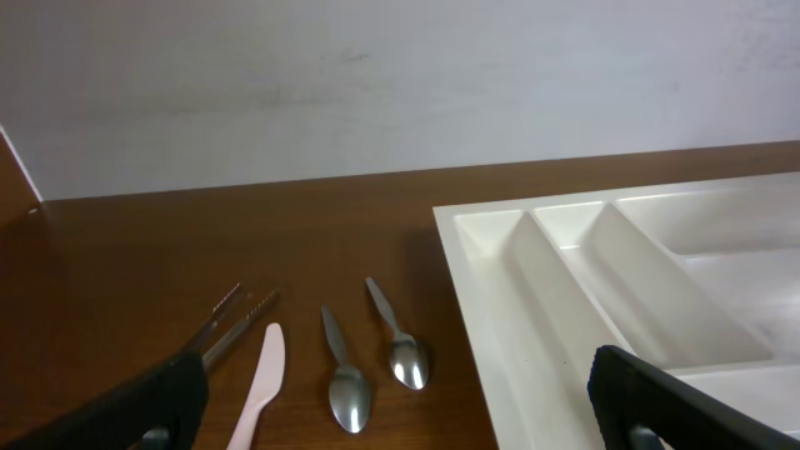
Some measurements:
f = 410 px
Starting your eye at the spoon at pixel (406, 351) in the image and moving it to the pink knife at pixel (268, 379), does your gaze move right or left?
Left

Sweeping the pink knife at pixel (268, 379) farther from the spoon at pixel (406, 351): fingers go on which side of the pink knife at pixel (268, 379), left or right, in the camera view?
Right

